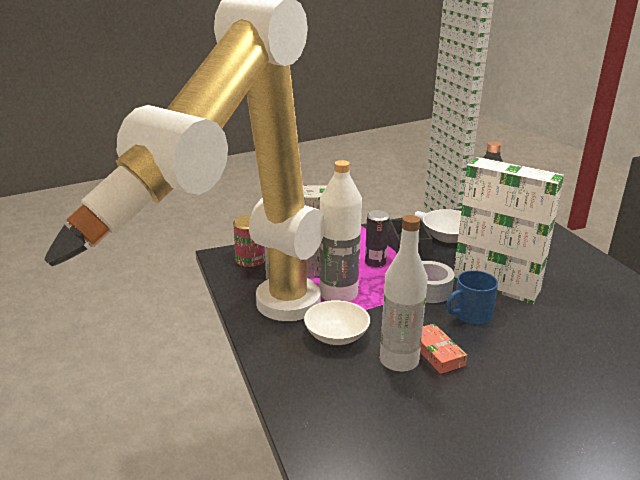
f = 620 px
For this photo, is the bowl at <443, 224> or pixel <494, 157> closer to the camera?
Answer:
Pixel <494, 157>.
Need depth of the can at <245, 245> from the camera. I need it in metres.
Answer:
~1.48 meters.
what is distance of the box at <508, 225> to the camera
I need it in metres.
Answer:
~1.34 meters.
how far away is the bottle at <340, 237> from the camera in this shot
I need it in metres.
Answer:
~1.30 meters.
